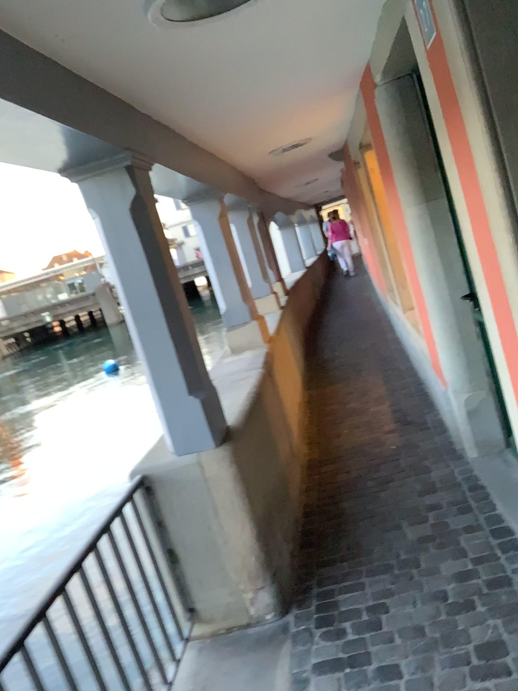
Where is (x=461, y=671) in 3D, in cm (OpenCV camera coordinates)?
(62, 101, 198)

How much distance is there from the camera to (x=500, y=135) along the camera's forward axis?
1480 millimetres

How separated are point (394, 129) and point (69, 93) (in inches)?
73.4

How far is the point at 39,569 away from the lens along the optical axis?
5.55 ft

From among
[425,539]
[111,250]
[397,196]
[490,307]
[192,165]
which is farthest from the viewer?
[192,165]

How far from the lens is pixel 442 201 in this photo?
10.0ft

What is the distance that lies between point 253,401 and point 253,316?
1465 millimetres

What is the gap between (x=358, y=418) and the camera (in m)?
4.59

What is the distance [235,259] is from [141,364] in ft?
7.26

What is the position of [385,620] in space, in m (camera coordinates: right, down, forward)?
(0.46, 1.00, 2.32)

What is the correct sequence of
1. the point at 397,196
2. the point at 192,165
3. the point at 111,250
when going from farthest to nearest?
the point at 192,165, the point at 397,196, the point at 111,250

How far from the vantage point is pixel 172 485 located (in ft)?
8.30

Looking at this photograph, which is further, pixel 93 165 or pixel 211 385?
pixel 211 385

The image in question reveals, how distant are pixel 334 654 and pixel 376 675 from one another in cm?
21

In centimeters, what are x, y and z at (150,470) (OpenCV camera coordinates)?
(-43, 49, 253)

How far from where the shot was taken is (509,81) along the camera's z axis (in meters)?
1.46

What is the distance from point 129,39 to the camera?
67.9 inches

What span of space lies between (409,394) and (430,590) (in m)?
2.43

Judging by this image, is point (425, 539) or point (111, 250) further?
point (425, 539)

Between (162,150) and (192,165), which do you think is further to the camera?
(192,165)

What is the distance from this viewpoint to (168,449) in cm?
254

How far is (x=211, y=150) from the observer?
13.3 feet

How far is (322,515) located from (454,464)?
2.49 ft
